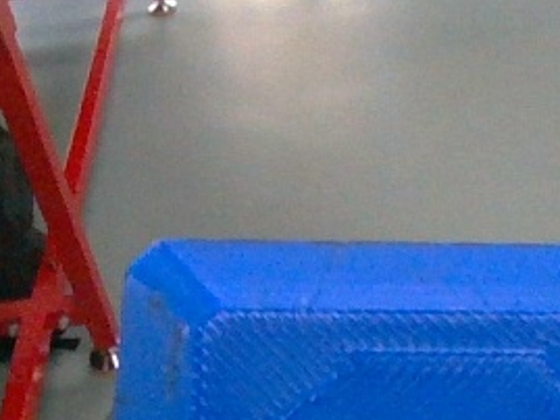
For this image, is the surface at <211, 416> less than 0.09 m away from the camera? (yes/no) Yes.
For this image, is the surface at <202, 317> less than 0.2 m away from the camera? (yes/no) Yes.
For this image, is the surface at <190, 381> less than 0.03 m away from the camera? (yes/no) No.
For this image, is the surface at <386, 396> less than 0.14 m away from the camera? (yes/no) Yes.
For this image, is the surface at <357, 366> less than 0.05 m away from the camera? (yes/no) No.
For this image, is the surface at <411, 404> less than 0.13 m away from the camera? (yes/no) Yes.
